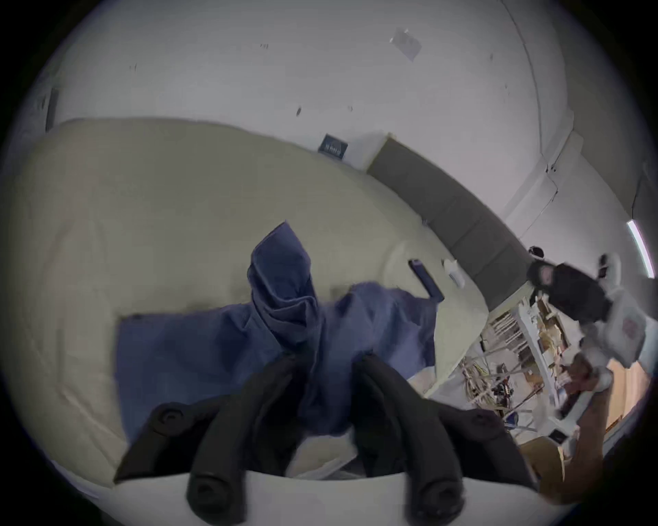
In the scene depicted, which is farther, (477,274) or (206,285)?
(477,274)

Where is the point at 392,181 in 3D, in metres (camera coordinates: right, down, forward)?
(0.370, -0.483, 1.036)

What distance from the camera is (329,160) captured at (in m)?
0.958

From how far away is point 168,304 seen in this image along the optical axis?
6.26 inches

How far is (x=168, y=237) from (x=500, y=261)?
97.1 centimetres

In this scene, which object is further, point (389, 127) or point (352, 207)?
point (389, 127)

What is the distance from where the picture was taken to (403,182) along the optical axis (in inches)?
38.26

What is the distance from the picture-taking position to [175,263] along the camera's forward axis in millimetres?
192

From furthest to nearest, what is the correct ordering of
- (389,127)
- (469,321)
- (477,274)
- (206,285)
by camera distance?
(389,127) → (477,274) → (469,321) → (206,285)

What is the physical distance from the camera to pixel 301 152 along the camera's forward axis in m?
0.819

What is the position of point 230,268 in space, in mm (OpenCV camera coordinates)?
(-131, 7, 235)

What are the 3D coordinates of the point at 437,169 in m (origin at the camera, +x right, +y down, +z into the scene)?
(0.549, -0.479, 0.819)

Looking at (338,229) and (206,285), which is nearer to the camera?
(206,285)

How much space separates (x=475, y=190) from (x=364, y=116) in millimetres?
1515

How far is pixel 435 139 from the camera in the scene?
128.0 cm

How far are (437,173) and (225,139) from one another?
963mm

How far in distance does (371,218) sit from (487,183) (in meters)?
2.081

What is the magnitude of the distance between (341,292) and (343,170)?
0.796 metres

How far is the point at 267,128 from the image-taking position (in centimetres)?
85.8

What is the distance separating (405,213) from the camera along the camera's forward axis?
83.0 cm

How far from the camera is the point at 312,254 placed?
34.3 centimetres

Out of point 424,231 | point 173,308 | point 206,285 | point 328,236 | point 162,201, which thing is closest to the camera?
point 173,308

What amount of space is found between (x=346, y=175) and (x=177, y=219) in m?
0.794
